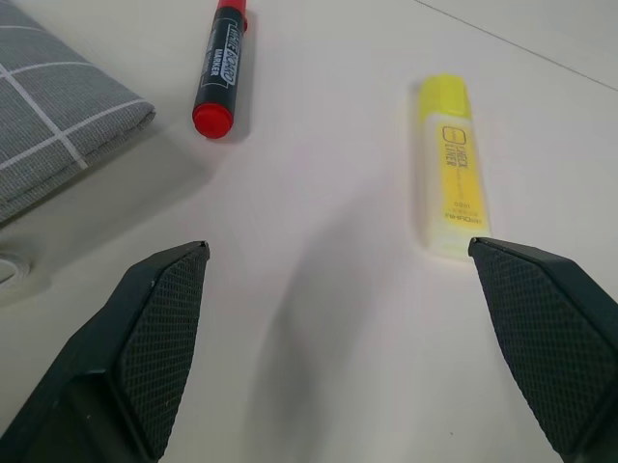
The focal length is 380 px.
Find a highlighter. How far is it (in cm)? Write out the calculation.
Position in the image: (451, 162)
Edges: (423, 167), (478, 166)
Span in the image = sqrt((478 - 423)^2 + (167 - 166)^2) = 55 px
Real span: about 2.6 cm
Depth = focal length * real span / span in the image = 380 * 2.6 / 55 = 18.0 cm
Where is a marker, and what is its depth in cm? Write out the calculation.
Position in the image: (220, 66)
Edges: (202, 66), (239, 71)
Span in the image = sqrt((239 - 202)^2 + (71 - 66)^2) = 37 px
Real span: about 1.8 cm
Depth = focal length * real span / span in the image = 380 * 1.8 / 37 = 18.5 cm
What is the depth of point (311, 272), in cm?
14.9
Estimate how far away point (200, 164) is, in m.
0.174
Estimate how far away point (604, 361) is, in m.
0.058
